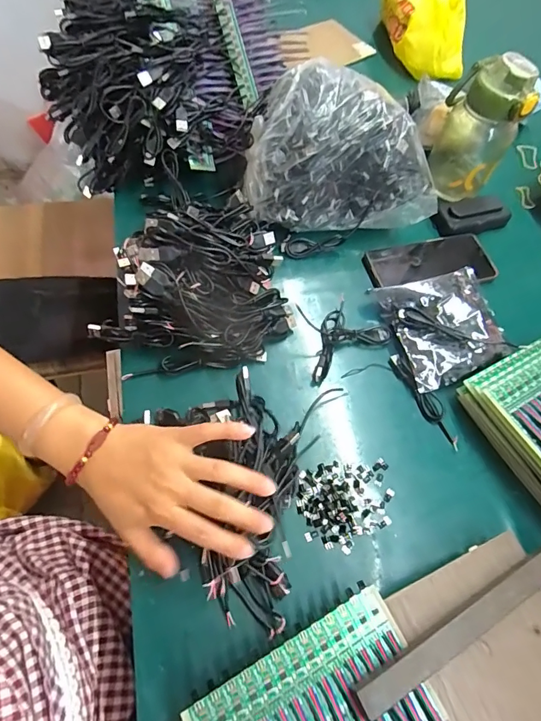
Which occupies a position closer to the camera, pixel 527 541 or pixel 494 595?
pixel 494 595

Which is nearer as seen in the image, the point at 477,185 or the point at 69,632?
the point at 69,632

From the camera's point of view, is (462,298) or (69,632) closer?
(69,632)

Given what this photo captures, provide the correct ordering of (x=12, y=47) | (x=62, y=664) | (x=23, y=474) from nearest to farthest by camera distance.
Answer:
1. (x=62, y=664)
2. (x=23, y=474)
3. (x=12, y=47)

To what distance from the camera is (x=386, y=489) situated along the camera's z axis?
419 mm

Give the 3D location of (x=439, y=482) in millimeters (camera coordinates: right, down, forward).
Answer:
(169, 122, 432)

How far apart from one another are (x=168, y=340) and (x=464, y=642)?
1.180ft

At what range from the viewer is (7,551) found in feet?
1.444

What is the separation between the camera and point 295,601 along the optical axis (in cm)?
36.4

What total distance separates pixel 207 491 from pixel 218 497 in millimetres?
10

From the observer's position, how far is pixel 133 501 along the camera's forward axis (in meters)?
0.340

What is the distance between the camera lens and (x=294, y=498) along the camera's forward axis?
1.317 feet

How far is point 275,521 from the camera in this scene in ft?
1.172

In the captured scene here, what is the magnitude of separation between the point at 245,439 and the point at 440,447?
219 millimetres

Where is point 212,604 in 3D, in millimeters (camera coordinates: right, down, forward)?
(-47, 200, 354)

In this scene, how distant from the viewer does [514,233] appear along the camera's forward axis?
60.5 cm

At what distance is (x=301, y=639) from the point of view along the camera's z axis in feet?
1.061

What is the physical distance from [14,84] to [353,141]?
125.5cm

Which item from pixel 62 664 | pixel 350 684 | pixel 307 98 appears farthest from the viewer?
pixel 307 98

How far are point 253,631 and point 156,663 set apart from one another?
7.7 centimetres

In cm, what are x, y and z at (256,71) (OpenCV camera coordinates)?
(-2.0, -39.1, 58.4)

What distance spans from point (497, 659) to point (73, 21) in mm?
764

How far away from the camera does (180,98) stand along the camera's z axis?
521 mm
